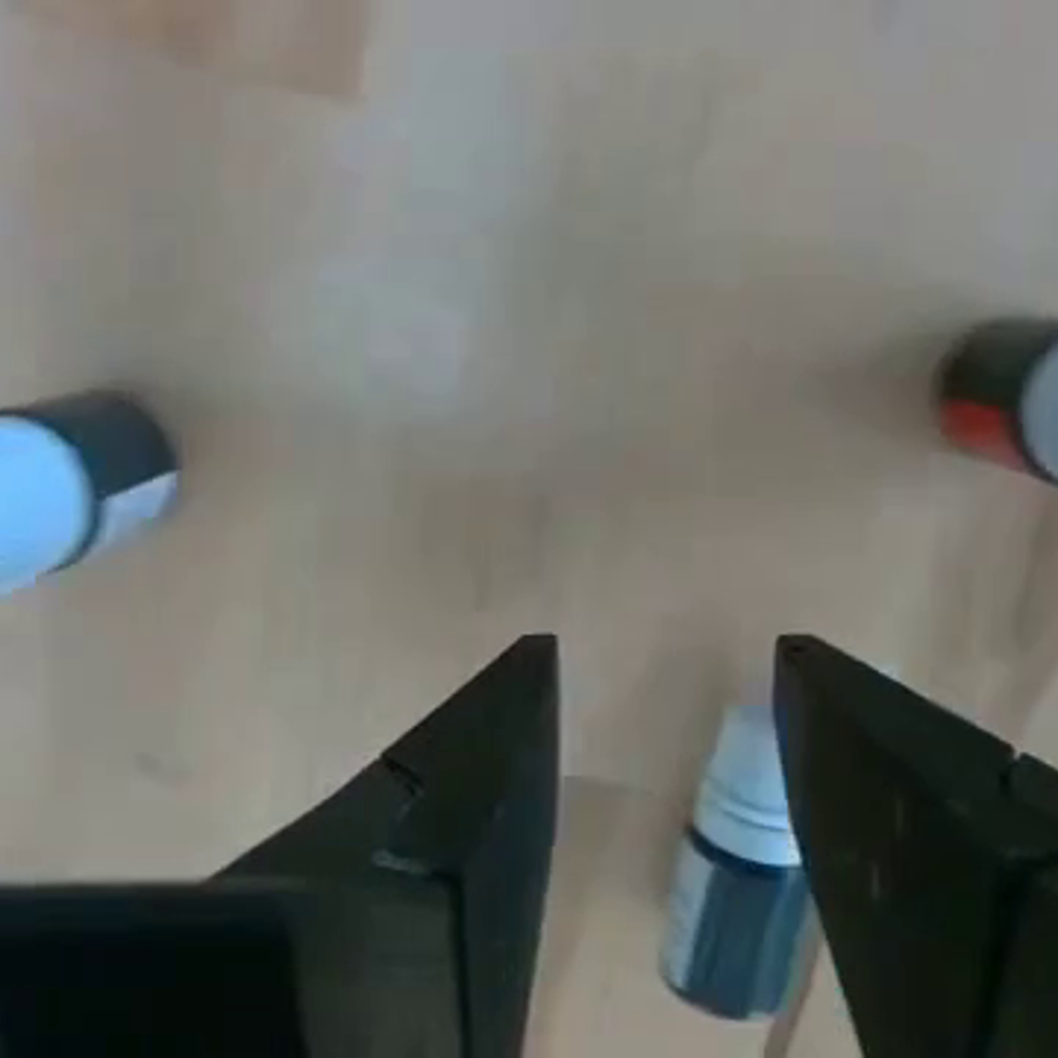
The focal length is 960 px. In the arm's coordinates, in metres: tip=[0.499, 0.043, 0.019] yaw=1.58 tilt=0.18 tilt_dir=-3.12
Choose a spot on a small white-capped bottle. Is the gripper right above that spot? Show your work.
Small white-capped bottle: pixel (739, 891)
Going straight down, the gripper lands at: (669, 627)
Error right in the picture ≈ 0.009 m
Error up in the picture ≈ -0.030 m
Picture right, in the arm's axes = (cos(yaw), sin(yaw)) = (cos(1.58), sin(1.58)) = (-0.009, 1.000)
Picture up, in the arm's axes = (-sin(yaw), cos(yaw)) = (-1.000, -0.009)
Move = error right × picture right + error up × picture up = 0.009 × (-0.009, 1.000) + (-0.030) × (-1.000, -0.009) = (0.030, 0.009) m
Goal = tip + move = (0.499, 0.043) + (0.030, 0.009) = (0.529, 0.052) m
Distance to move = √(0.030² + 0.009²) = 0.031 m
Lined up (within 0.02 m)? 0.031 ≥ 0.02, so no
